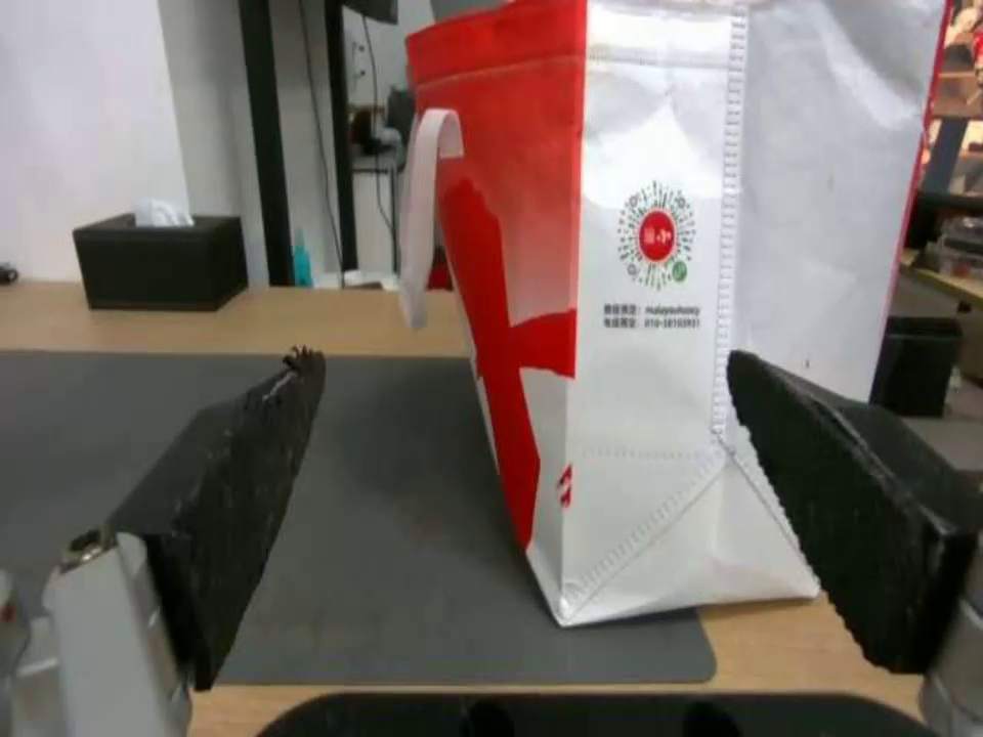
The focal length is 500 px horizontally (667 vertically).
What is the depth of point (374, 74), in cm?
232.2
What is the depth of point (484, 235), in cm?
31.7
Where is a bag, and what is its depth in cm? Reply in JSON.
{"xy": [671, 182], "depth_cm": 27.6}
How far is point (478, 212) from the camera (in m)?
0.316
